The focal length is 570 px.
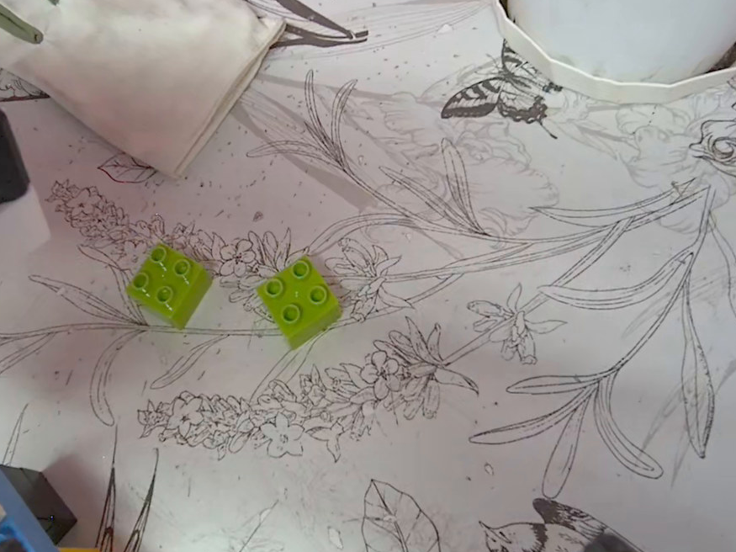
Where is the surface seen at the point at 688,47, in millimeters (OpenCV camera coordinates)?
(164, -111, 311)

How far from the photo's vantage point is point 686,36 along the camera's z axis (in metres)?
0.304

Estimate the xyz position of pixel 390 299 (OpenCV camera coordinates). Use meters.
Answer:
(0.010, 0.011, 0.304)

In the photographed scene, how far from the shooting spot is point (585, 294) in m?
0.303

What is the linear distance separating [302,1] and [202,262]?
194mm

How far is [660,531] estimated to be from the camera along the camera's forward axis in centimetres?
26.2

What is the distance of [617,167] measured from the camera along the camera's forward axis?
33.1 cm

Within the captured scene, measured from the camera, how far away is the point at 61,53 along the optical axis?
0.371 meters

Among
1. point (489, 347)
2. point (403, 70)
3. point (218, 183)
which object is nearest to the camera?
point (489, 347)

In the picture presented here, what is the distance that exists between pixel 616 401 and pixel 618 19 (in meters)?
0.175

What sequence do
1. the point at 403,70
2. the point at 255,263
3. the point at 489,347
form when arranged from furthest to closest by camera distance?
the point at 403,70 → the point at 255,263 → the point at 489,347

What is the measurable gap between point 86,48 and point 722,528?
43.8cm

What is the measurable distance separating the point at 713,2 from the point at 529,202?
0.119 metres

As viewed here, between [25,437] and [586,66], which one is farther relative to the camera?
[586,66]

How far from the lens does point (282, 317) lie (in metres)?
0.277

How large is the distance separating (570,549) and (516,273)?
0.395 ft

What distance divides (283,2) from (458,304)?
0.237 metres

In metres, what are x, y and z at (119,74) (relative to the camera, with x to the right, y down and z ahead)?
(-0.170, -0.128, 0.363)

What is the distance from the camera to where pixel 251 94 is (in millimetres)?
359

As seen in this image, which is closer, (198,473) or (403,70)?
(198,473)

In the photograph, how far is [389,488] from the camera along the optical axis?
0.269 m

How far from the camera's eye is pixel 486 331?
0.972 ft
